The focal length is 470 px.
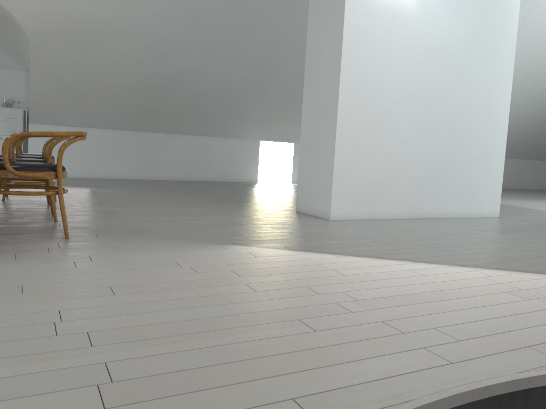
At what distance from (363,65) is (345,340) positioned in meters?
3.75

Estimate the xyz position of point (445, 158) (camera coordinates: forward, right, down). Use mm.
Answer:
(5593, 2041, -372)

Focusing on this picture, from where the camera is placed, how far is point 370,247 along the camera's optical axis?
11.5 ft

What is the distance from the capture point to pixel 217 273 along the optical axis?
2.53 meters

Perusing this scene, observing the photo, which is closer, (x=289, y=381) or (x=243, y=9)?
(x=289, y=381)

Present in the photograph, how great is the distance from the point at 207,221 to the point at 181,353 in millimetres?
2798

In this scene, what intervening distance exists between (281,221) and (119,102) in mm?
4799

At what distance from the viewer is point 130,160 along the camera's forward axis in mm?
8869

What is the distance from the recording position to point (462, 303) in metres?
2.25

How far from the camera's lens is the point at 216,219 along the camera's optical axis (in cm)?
449

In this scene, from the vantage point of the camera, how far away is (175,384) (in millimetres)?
1321

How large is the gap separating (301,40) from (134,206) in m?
4.29

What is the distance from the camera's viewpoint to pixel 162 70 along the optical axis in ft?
25.2

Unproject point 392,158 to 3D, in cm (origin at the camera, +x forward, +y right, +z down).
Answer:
(521, 132, -35)

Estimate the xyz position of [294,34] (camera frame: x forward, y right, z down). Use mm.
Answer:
(7665, 350, -2524)

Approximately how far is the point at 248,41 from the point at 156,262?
5.62 meters

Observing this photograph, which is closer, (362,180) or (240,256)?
(240,256)

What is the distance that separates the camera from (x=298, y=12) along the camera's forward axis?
7.28m

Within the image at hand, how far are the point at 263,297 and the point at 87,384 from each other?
0.98 metres

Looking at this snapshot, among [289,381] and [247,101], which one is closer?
[289,381]

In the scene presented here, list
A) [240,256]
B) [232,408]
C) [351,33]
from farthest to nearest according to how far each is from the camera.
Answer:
[351,33]
[240,256]
[232,408]

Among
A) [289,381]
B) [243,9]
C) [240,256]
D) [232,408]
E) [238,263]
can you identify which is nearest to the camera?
[232,408]

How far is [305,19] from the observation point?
744 centimetres
